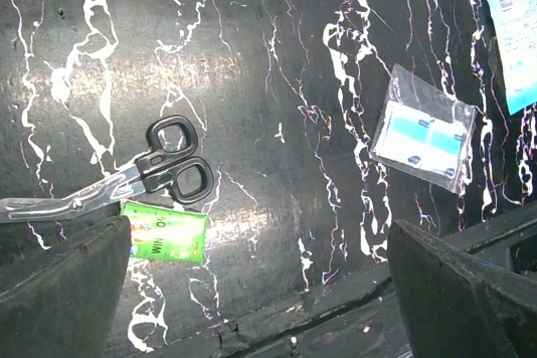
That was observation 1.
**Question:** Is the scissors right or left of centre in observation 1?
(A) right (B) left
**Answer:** B

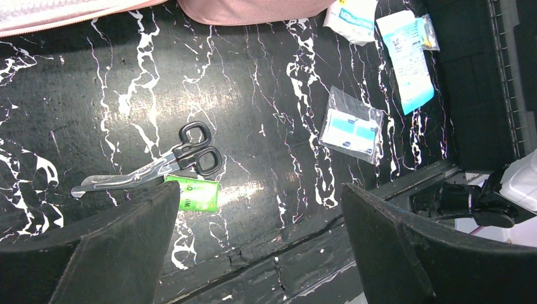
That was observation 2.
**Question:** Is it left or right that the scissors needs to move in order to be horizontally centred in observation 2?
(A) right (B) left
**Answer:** A

